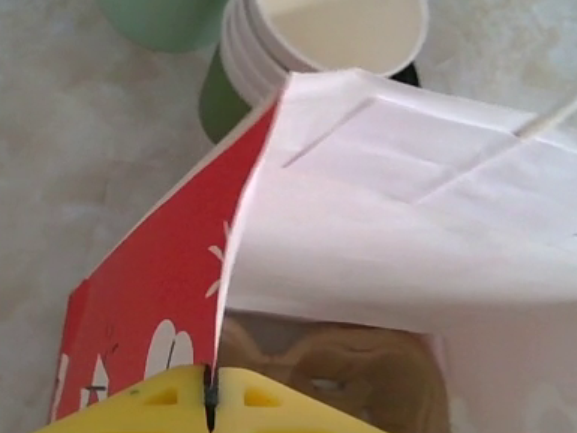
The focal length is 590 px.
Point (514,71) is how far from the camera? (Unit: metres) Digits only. 0.520
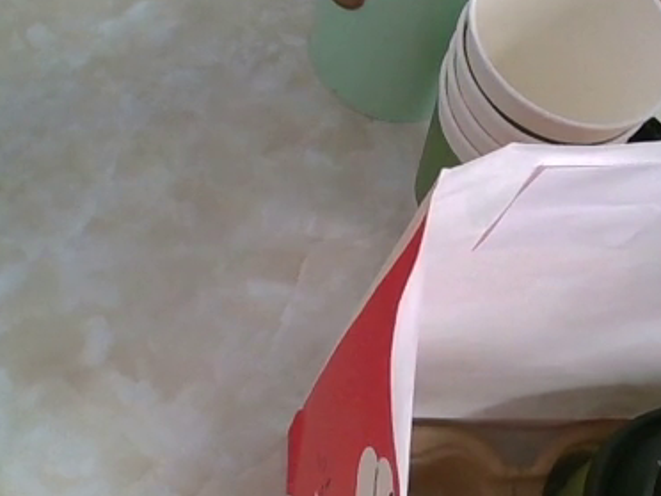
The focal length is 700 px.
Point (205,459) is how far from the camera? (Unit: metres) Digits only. 0.344
